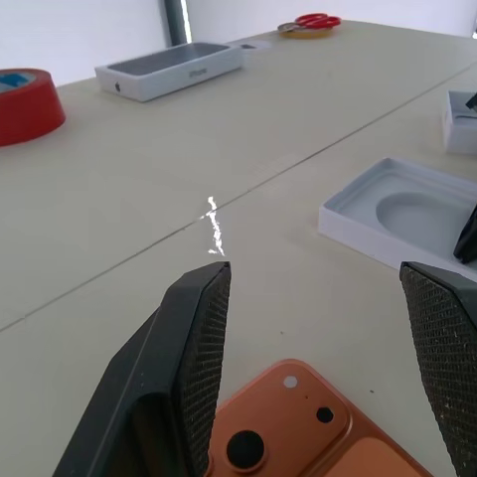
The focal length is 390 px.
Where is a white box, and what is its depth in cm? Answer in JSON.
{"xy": [143, 79], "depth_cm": 48.4}
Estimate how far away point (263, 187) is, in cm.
31.6
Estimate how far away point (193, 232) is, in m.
0.273
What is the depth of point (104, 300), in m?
0.226
